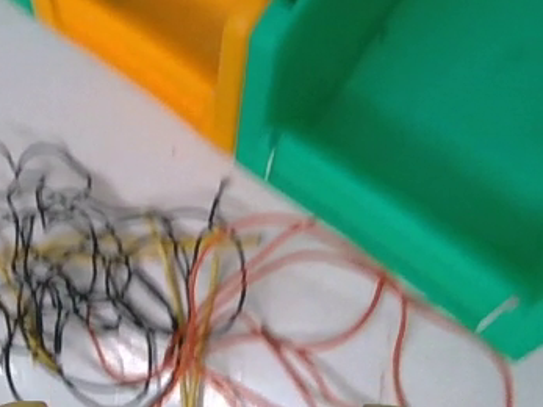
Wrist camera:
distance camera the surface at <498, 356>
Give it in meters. 0.237 meters
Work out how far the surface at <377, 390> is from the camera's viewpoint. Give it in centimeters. 24.9 centimeters
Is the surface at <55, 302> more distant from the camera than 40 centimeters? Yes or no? no
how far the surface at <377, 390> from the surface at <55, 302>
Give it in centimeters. 15.9 centimeters
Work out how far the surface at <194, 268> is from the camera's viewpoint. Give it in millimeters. 275 millimeters
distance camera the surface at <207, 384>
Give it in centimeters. 27.2 centimeters
